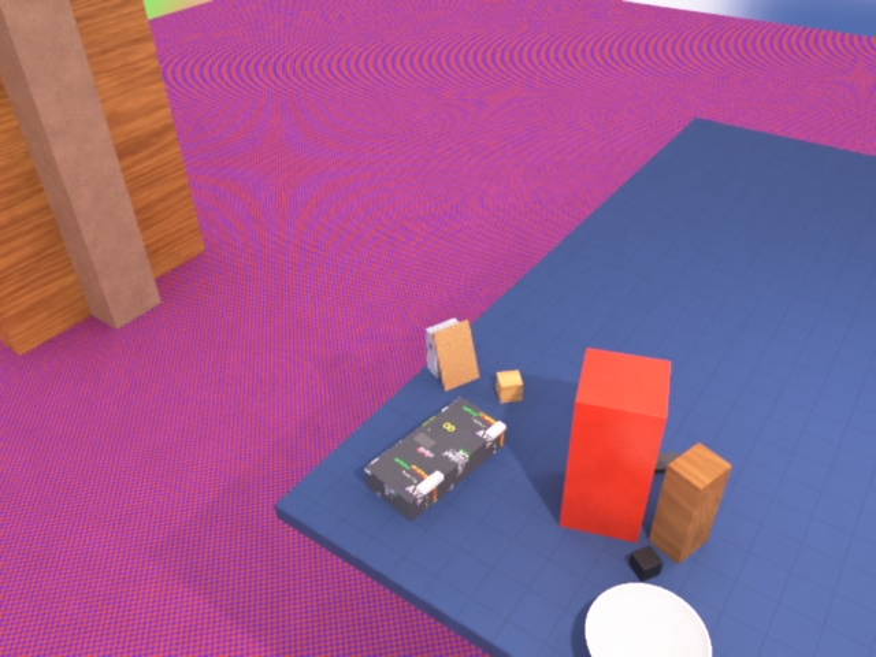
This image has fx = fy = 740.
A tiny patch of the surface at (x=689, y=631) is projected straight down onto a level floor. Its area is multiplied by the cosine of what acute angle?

55 degrees

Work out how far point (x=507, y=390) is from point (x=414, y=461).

7.9 inches

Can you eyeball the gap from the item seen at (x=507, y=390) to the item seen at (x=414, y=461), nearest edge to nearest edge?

2.4 inches

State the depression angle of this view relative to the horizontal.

38 degrees

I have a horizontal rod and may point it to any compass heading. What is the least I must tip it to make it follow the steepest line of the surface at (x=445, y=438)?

0 degrees

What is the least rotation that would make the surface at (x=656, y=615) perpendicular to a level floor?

42 degrees

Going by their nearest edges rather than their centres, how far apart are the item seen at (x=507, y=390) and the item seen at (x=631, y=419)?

5.8 inches

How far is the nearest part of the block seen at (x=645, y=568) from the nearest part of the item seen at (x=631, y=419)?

0.9 inches

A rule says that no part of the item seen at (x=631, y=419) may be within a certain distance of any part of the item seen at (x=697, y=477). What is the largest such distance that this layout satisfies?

0.5 inches

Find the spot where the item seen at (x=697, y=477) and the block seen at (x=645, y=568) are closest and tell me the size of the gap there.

0.8 inches

